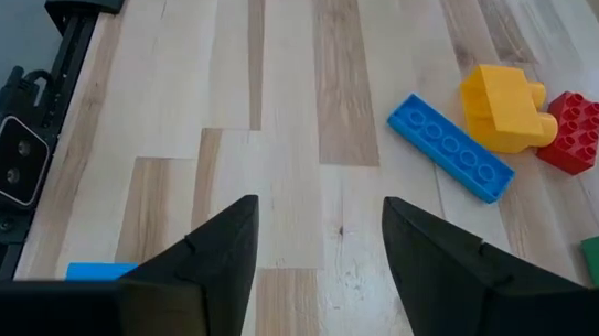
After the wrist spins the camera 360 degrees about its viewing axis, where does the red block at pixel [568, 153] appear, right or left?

Right.

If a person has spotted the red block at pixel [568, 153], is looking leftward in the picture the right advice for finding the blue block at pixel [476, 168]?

Yes.

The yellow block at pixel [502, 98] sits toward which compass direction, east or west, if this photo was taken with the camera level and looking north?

East.

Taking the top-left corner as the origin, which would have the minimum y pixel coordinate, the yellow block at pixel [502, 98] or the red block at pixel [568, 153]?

The yellow block.

